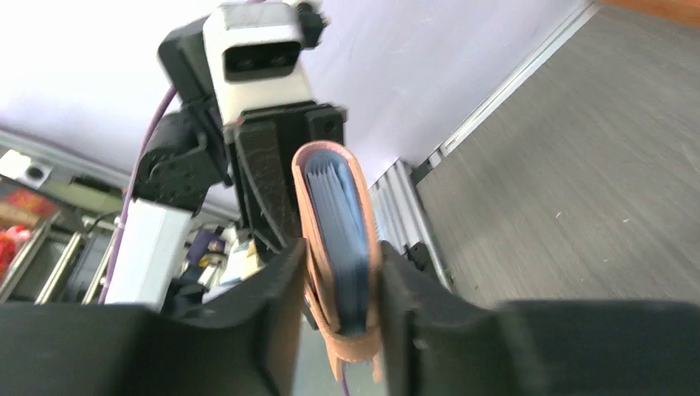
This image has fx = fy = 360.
* **camera depth of the point at (570, 37):** 49.6 cm
* **the point at (18, 285) observed depth:** 322.5 cm
* **nearest pick (the point at (124, 91), the point at (30, 216)):** The point at (124, 91)
* **the point at (369, 84)–the point at (30, 216) distance:** 416.2 cm
